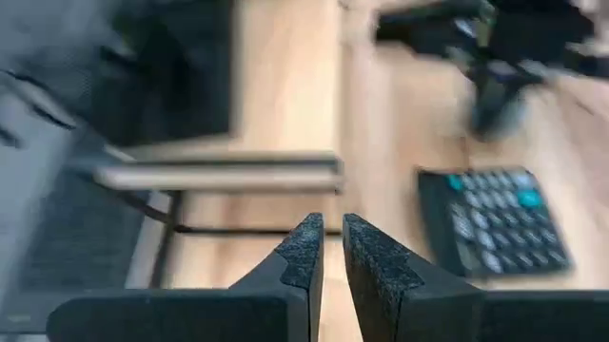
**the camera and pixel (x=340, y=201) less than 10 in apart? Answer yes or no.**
no

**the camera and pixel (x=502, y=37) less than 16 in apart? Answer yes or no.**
yes

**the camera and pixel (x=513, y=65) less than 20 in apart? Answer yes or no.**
yes

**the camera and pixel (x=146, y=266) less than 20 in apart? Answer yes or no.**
yes

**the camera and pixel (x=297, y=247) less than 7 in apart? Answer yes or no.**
yes

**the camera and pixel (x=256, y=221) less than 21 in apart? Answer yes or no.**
yes

